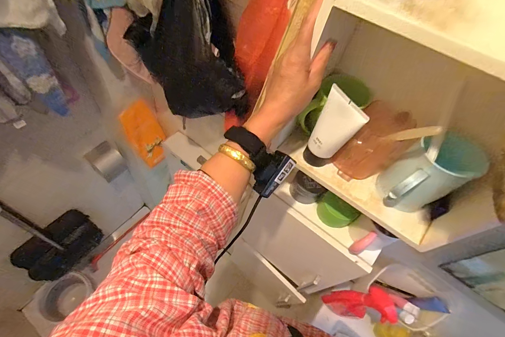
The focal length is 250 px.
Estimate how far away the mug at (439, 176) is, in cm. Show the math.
Opposite edges: (380, 196), (478, 144)
Physical span ≈ 17.1 cm
Span in pixels = sqrt((478 - 380)^2 + (196 - 144)^2) = 111 px
Distance = focal length * physical span / span in pixels = 250 * 17.1 / 111 = 38.5 cm
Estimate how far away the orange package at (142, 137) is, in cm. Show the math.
Opposite edges: (129, 105), (160, 162)
Physical span ≈ 26.7 cm
Span in pixels = sqrt((160 - 129)^2 + (162 - 105)^2) = 65 px
Distance = focal length * physical span / span in pixels = 250 * 26.7 / 65 = 102.7 cm
